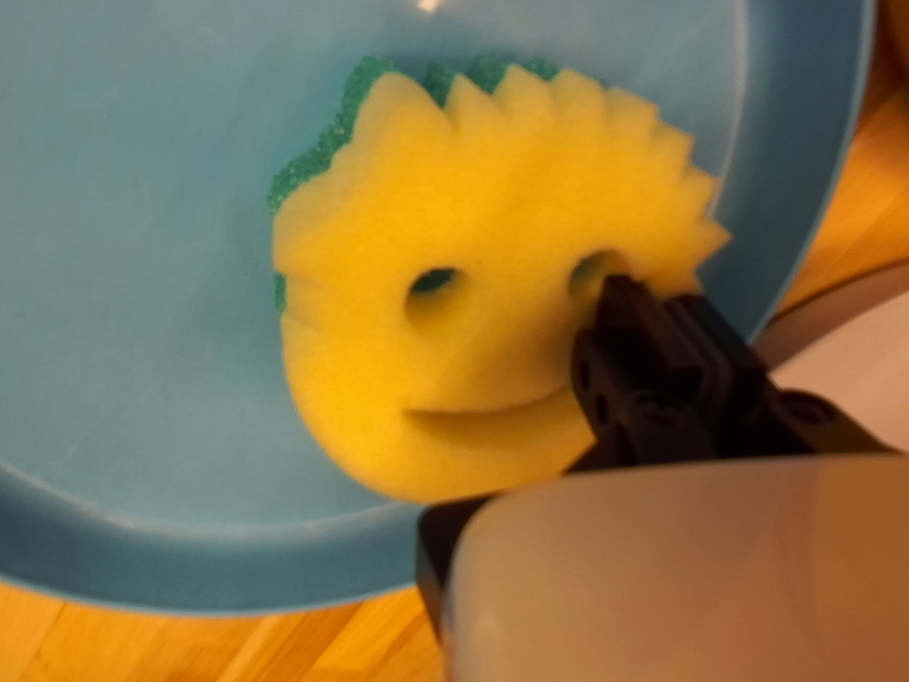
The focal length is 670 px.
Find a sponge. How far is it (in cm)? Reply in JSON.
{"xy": [505, 341], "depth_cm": 15.0}
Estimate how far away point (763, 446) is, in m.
0.110
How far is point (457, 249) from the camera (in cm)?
13.4
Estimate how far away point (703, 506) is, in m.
0.074
